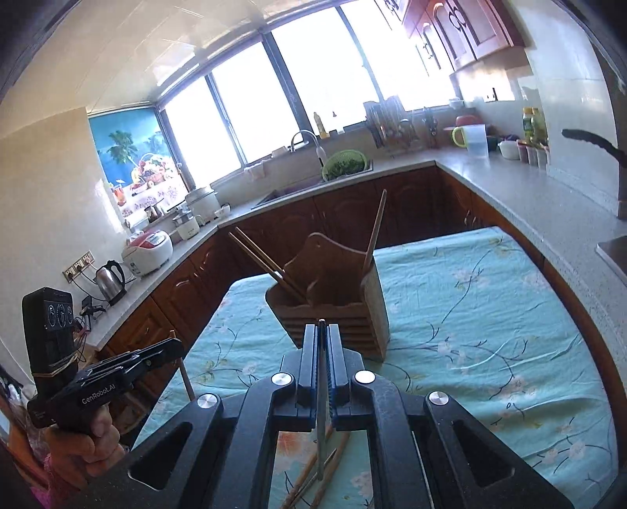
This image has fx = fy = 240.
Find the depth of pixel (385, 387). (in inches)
Roughly 2.7in
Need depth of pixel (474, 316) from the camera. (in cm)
Roughly 31.2cm
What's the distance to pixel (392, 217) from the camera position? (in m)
Roughly 1.259m
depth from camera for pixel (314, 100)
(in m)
Roughly 1.549m
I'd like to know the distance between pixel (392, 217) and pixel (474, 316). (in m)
Roughly 1.024m
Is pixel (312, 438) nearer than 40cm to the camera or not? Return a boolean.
True
